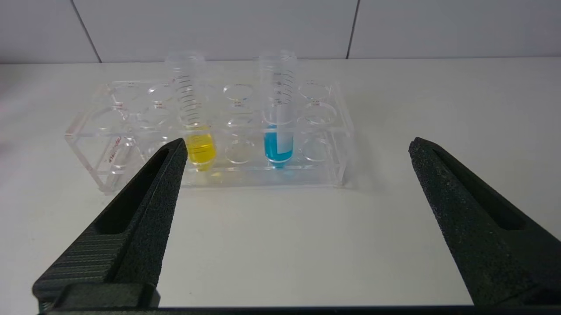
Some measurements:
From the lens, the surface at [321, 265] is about 0.240 meters away.
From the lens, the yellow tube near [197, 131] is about 0.250 meters away.
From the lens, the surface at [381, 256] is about 0.247 meters away.
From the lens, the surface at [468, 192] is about 0.086 meters away.
